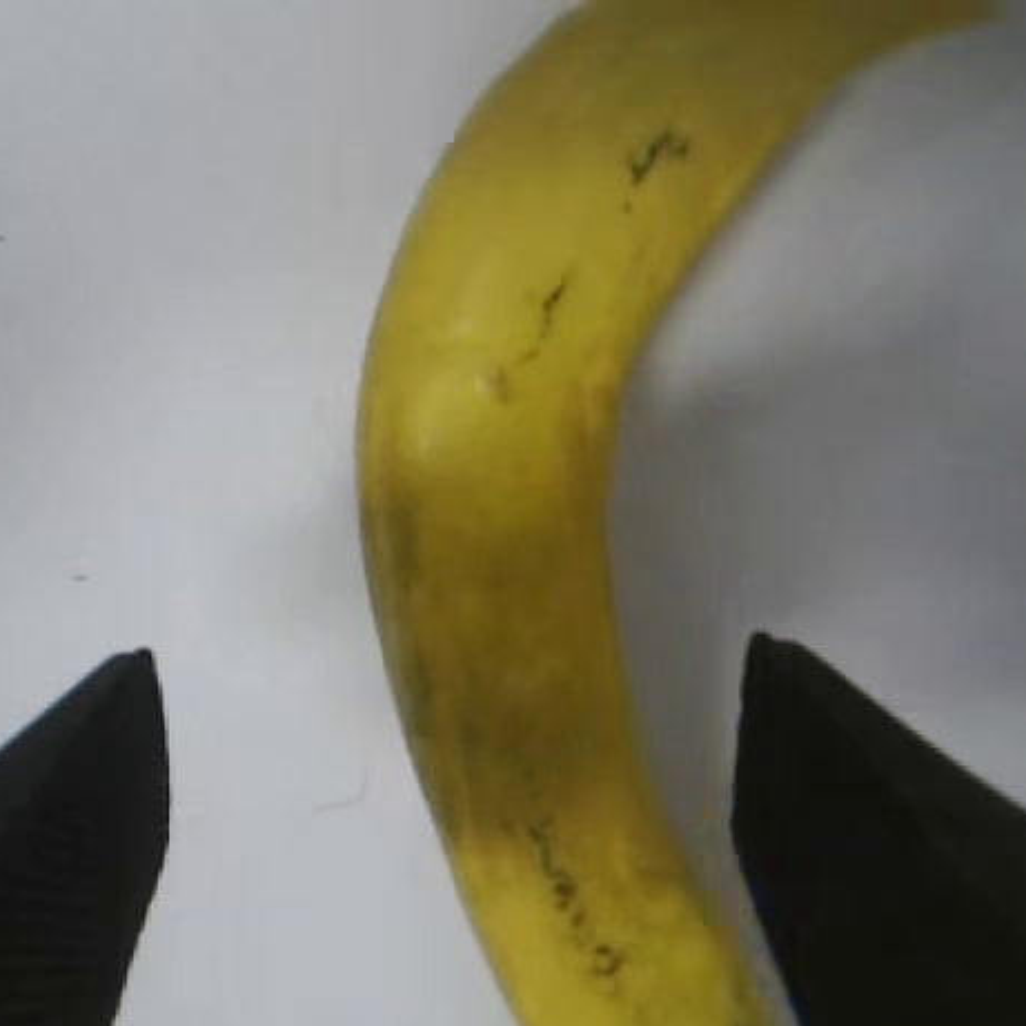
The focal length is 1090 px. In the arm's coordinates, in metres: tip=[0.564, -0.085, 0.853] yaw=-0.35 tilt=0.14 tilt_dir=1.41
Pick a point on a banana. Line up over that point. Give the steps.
Banana: at (497, 513)
Spot straight below the gripper: (449, 664)
Error right in the picture ≈ 0.006 m
Error up in the picture ≈ 0.019 m
Picture right, in the arm's axes = (cos(yaw), sin(yaw)) = (cos(-0.35), sin(-0.35)) = (0.939, -0.343)
Picture up, in the arm's axes = (-sin(yaw), cos(yaw)) = (0.343, 0.939)
Move = error right × picture right + error up × picture up = 0.006 × (0.939, -0.343) + 0.019 × (0.343, 0.939) = (0.012, 0.016) m
New position = tip + move = (0.564, -0.085) + (0.012, 0.016) = (0.576, -0.069) m
Distance to move = √(0.012² + 0.016²) = 0.02000 m
Lined up before moving (within 0.02 m)? 0.02000 ≥ 0.02, so no
